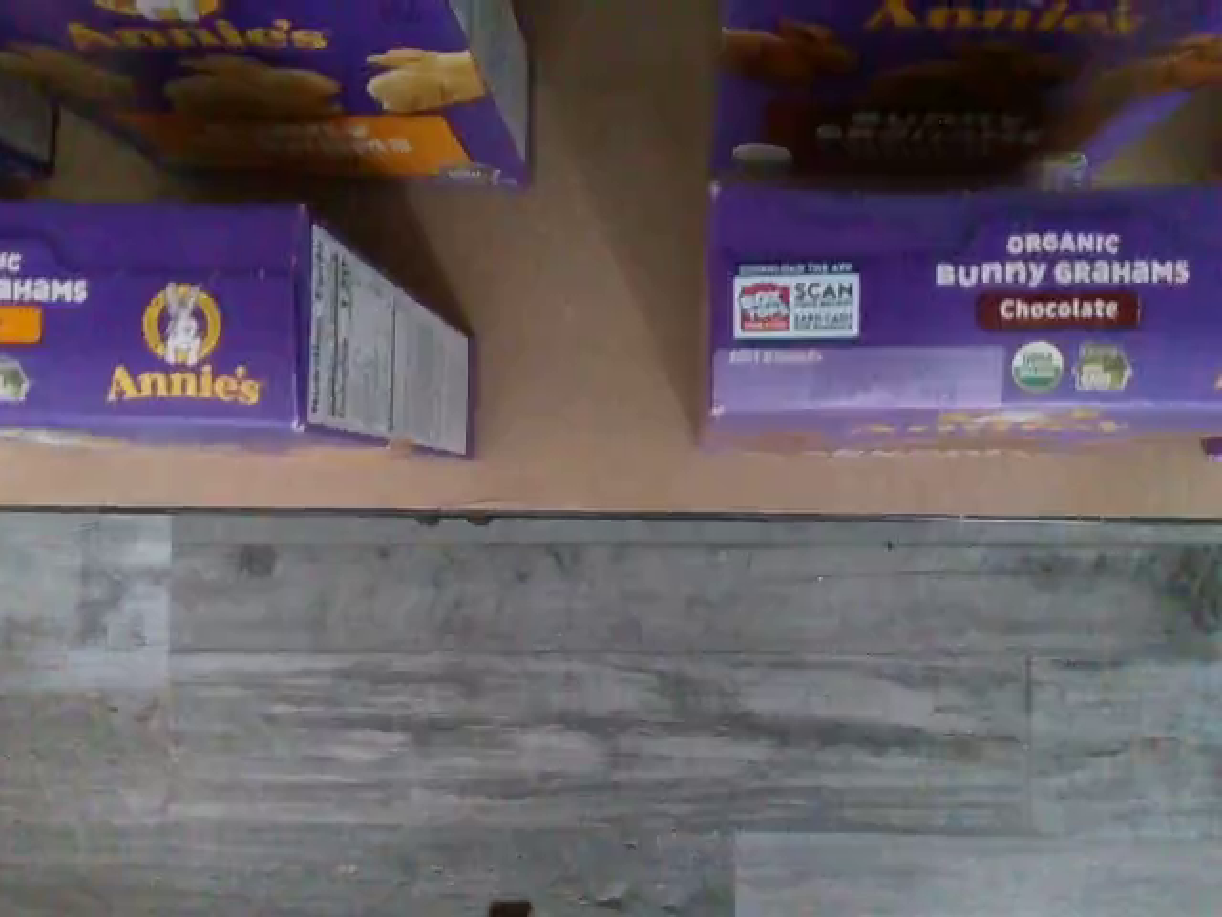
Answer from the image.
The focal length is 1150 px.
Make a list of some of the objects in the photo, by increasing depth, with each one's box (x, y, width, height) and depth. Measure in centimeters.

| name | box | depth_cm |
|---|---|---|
| purple cracker box | [706, 185, 516, 266] | 22.4 |
| purple cracker box | [0, 203, 472, 254] | 23.4 |
| purple cracker box | [0, 0, 529, 185] | 33.2 |
| purple cracker box | [714, 0, 508, 187] | 33.8 |
| purple cracker box | [0, 73, 57, 108] | 43.1 |

